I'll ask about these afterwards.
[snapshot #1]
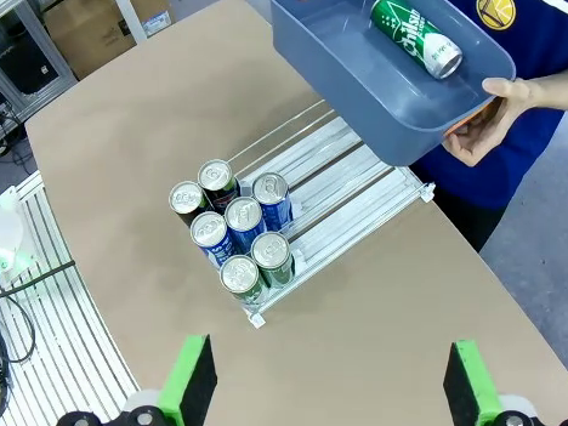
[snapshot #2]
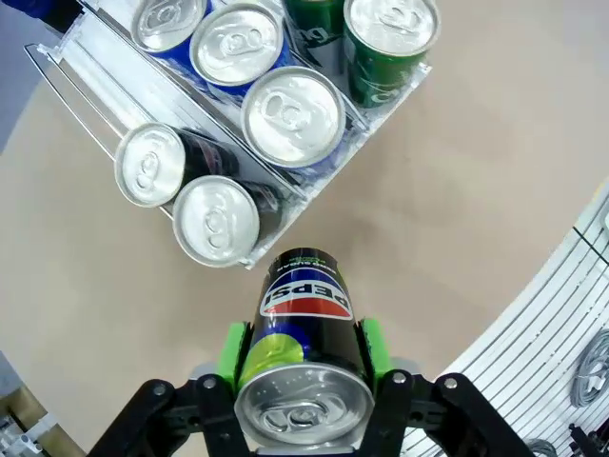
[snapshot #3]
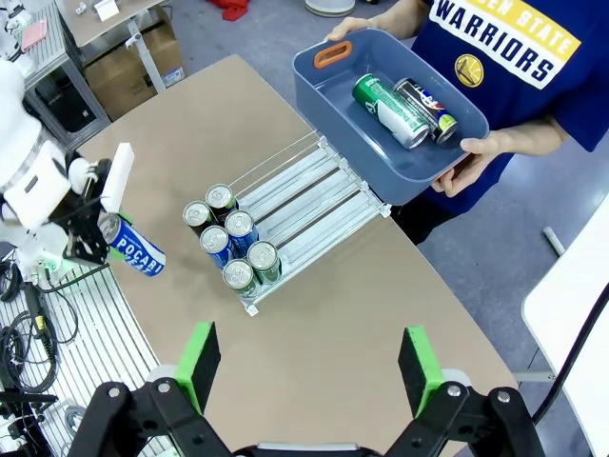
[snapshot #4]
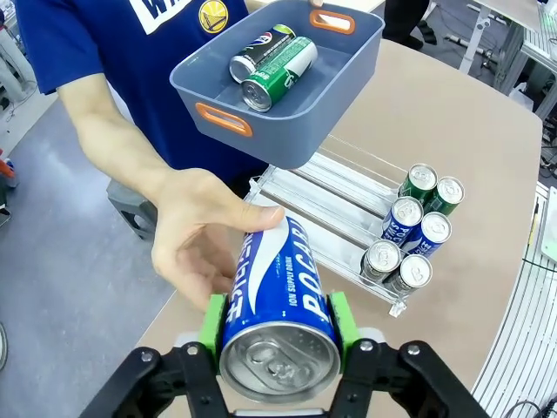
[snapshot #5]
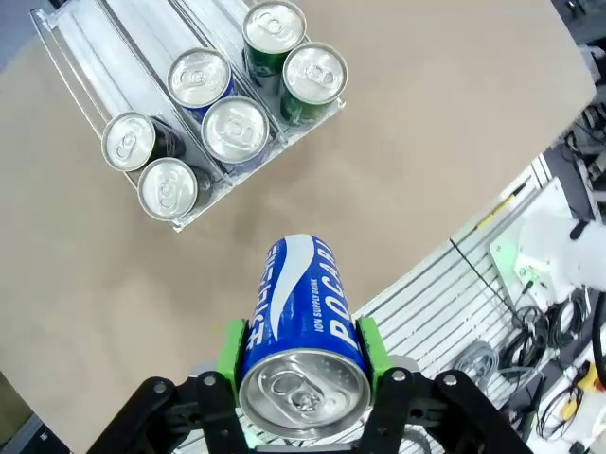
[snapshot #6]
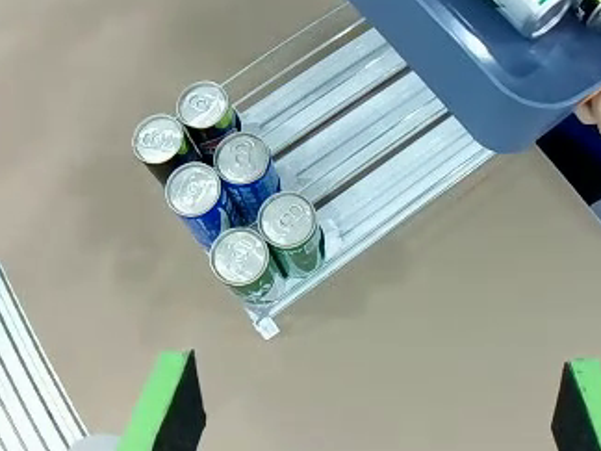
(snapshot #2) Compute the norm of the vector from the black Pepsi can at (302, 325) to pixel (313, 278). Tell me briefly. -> approx 38 millimetres
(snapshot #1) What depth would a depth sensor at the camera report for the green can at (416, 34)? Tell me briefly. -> Close to 499 millimetres.
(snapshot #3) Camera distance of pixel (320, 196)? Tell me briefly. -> 766 millimetres from the camera.
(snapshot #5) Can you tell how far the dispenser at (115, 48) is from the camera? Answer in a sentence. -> That's 345 millimetres.
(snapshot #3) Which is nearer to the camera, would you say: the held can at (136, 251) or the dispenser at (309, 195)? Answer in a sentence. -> The held can is closer.
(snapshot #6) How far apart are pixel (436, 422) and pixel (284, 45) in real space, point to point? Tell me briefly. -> Around 471 millimetres, point to point.
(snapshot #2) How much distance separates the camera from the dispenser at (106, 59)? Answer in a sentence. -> It's 308 millimetres away.
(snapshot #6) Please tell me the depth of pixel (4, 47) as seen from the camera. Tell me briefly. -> Close to 841 millimetres.
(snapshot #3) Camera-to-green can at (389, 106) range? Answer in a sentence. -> It's about 507 millimetres away.
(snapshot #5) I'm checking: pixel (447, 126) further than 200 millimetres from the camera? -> yep
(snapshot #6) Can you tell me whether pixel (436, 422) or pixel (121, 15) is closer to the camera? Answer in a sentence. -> The closer one is pixel (436, 422).
